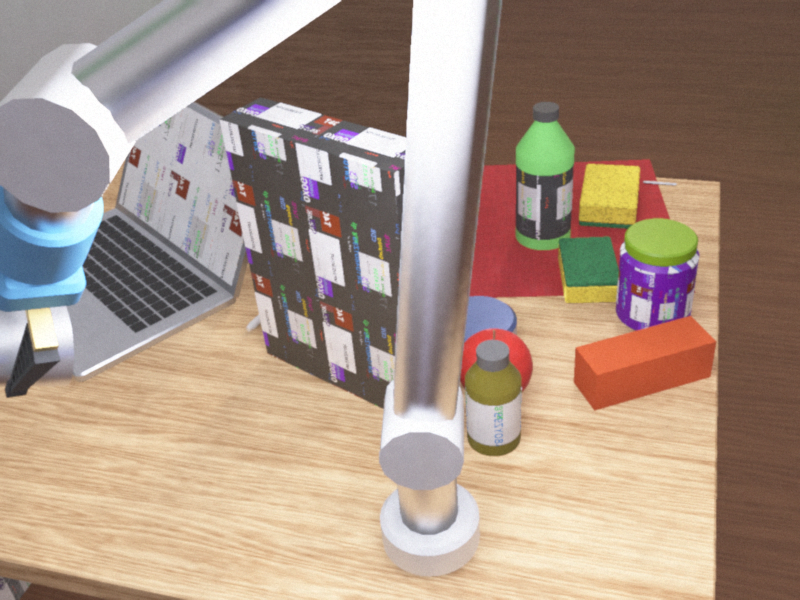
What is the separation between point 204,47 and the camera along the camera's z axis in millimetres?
464

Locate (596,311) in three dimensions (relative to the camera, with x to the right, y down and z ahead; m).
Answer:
(0.224, 0.013, 1.049)

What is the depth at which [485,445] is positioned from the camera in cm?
87.4

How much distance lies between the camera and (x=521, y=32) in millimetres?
3930

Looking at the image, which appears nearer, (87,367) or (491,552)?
(491,552)

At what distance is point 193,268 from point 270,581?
0.491 metres

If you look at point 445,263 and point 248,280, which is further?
point 248,280

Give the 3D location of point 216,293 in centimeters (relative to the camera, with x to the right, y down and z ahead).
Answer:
(-22.1, -0.8, 111.1)

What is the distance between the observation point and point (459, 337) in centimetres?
65.3

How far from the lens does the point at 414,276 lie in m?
0.616

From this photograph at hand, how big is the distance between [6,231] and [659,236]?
67.0 centimetres

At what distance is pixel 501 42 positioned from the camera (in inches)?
151.78

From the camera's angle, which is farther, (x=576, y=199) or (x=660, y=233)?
(x=576, y=199)

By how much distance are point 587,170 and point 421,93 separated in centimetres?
74.5

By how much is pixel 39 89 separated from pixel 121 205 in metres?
0.864

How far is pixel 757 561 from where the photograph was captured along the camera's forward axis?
1.710 m

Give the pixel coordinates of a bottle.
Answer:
[493, 401]

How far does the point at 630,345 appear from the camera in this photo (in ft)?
3.029
